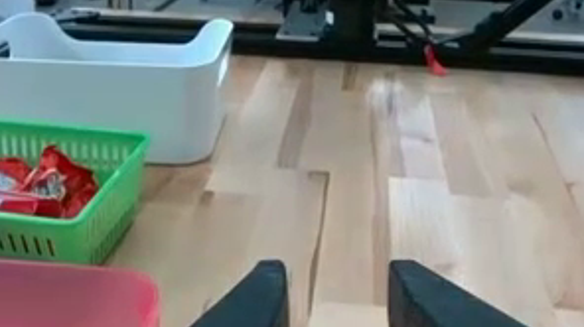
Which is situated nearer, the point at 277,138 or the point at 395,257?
the point at 395,257

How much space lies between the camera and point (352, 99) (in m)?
0.622

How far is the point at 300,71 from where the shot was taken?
0.691 metres

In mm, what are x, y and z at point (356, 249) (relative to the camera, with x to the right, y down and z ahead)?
(39, 53, 393)

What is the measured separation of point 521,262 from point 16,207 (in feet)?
0.943

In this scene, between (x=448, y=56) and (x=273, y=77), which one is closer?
(x=273, y=77)

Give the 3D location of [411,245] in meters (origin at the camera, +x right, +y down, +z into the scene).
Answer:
(0.074, 0.051, 0.399)

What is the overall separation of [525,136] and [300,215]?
241mm

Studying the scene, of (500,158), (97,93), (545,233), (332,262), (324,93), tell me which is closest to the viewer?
(332,262)

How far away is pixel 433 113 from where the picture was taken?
23.48 inches

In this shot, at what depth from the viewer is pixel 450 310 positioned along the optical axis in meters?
0.084

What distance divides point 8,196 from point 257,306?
28.3 centimetres

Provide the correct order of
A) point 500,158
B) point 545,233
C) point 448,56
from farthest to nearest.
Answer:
point 448,56
point 500,158
point 545,233

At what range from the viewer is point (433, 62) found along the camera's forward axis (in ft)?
2.316

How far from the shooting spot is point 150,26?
2.583 feet

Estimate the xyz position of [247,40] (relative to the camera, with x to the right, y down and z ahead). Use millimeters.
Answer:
(-51, -142, 741)

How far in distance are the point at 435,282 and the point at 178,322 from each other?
0.837 ft

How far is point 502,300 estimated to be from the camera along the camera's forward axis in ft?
1.158

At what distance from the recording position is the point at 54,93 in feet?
1.500

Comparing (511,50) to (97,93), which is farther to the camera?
(511,50)

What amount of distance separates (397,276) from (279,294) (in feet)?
0.070

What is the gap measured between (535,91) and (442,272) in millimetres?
360

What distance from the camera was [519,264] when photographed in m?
0.383
